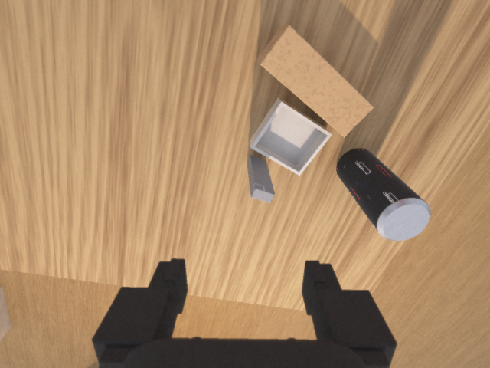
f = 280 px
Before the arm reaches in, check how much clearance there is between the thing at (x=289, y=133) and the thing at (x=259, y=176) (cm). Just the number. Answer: 1.2
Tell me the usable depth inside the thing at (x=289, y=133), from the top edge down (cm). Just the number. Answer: 2.0
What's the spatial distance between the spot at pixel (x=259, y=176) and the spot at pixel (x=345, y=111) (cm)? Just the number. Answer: 12.0
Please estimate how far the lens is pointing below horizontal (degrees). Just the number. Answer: 60
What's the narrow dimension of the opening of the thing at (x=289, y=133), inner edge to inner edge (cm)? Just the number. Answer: 5.9
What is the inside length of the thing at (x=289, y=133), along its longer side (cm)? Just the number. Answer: 6.9
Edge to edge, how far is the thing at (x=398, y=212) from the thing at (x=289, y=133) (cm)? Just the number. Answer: 4.1
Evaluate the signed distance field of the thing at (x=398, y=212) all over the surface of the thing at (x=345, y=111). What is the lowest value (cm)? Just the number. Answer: 4.2
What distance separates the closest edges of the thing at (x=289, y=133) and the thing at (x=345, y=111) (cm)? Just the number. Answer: 0.7
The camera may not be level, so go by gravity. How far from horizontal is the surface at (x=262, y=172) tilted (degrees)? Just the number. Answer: 90
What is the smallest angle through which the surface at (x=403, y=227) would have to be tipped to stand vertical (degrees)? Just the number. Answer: 90
